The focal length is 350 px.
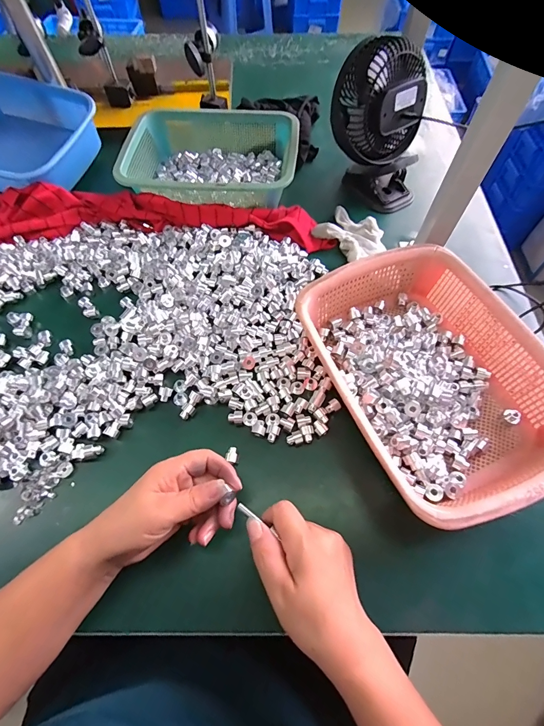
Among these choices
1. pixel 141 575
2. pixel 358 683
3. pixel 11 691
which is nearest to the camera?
pixel 358 683

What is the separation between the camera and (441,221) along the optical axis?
445 mm

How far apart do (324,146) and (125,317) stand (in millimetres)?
493

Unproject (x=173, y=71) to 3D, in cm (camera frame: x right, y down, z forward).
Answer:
(-23.7, -69.9, 84.4)

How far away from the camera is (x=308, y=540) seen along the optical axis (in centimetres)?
28.2

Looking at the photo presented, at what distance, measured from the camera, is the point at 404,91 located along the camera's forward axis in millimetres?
479

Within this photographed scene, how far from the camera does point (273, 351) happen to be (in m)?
0.448

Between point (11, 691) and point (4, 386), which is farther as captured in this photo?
point (4, 386)

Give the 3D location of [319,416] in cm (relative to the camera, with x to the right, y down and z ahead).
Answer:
(5.5, 6.2, 40.7)

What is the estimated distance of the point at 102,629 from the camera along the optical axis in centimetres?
33.2

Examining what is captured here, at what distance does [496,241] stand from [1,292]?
72.8 centimetres

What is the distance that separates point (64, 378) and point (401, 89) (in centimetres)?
57.7

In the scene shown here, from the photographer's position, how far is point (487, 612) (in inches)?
13.04

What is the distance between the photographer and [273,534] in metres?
0.299

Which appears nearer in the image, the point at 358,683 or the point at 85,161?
the point at 358,683

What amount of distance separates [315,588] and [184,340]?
11.88 inches

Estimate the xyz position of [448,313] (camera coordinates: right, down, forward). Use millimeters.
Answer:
(234, -65, 466)

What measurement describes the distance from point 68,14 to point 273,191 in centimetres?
53.5

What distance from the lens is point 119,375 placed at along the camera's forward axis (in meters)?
0.426

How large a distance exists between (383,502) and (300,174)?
564 millimetres

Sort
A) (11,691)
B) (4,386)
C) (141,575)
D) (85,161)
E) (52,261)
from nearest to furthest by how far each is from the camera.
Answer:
(11,691)
(141,575)
(4,386)
(52,261)
(85,161)

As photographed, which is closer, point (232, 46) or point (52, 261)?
point (52, 261)

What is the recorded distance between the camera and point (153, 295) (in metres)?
0.490
